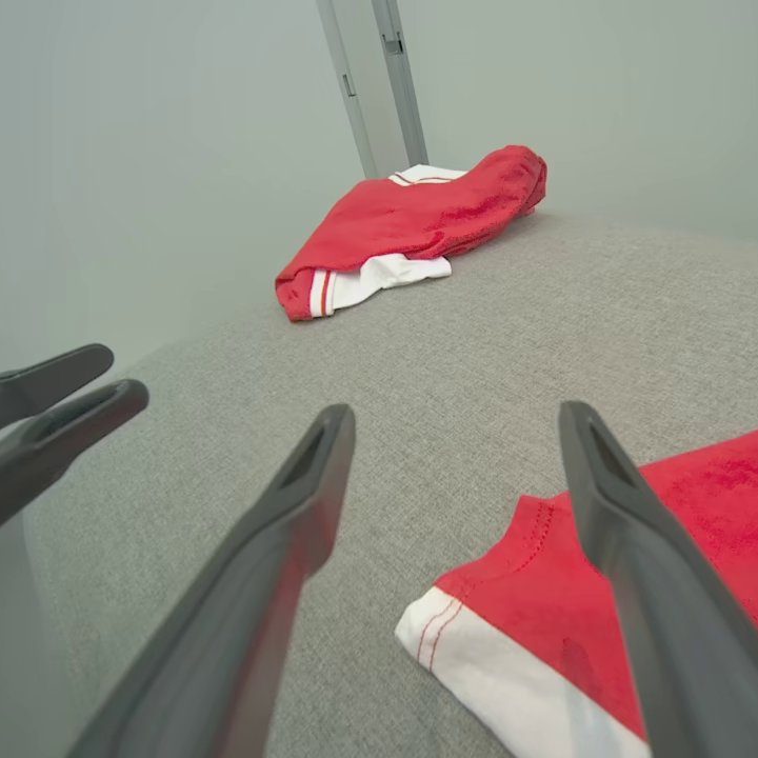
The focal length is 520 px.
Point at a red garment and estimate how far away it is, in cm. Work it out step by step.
Position in the image: (424, 222)
Opposite edges: (279, 274), (543, 161)
Apparent size = sqrt((543 - 279)^2 + (274 - 161)^2) = 287 px
Physical size: about 23.2 cm
Distance = focal length * physical size / apparent size = 520 * 23.2 / 287 = 42.0 cm
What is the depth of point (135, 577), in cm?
24.8
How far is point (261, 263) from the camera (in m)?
0.85
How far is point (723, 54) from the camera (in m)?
0.52
